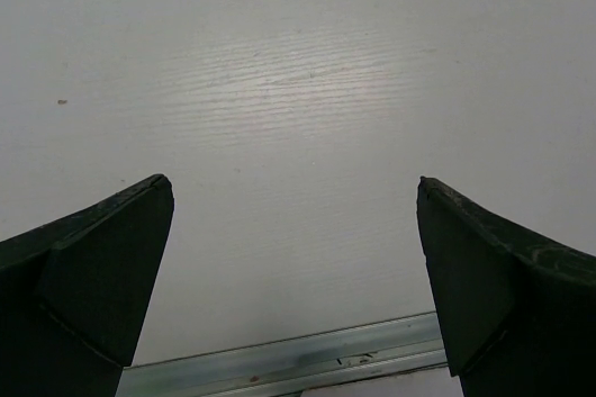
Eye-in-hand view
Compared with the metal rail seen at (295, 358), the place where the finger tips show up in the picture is higher.
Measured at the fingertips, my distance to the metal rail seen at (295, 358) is 23.7 cm.
